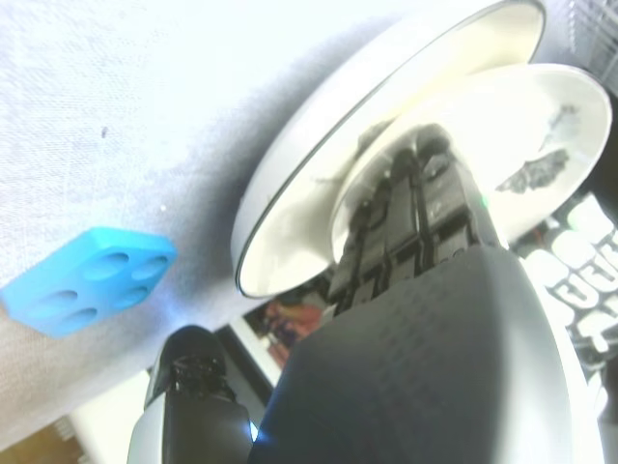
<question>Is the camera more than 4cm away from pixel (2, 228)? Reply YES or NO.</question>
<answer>YES</answer>
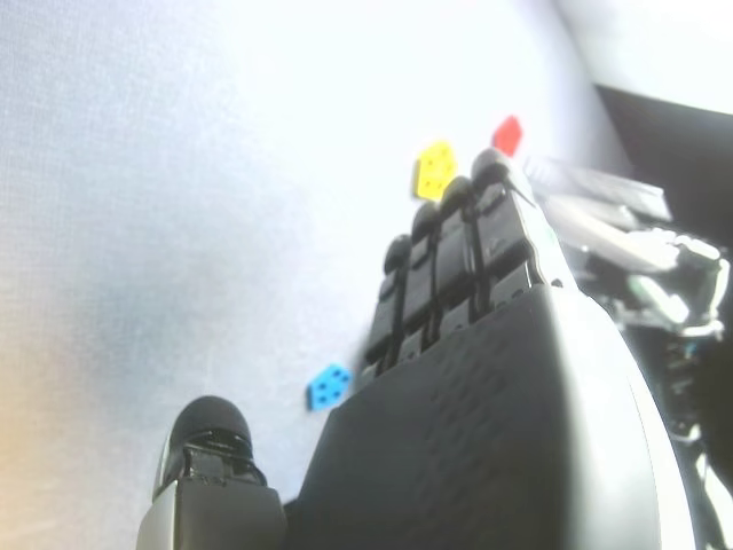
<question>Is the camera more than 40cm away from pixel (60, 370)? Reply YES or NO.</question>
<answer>NO</answer>
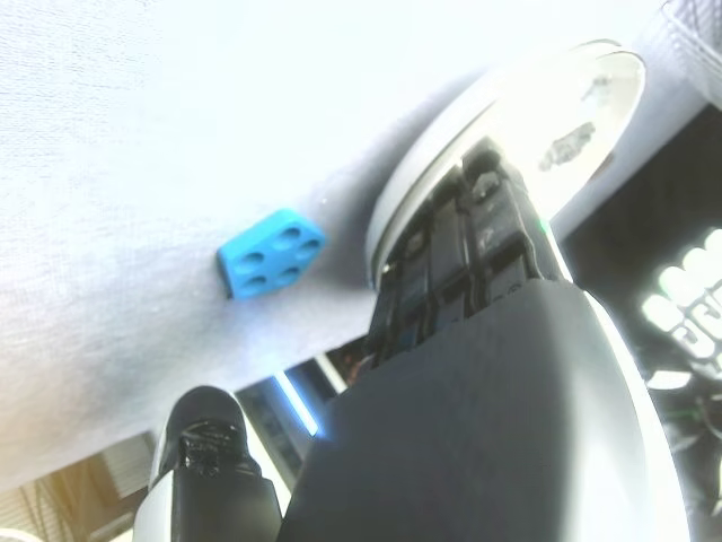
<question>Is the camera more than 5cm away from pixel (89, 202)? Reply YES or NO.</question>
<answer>YES</answer>
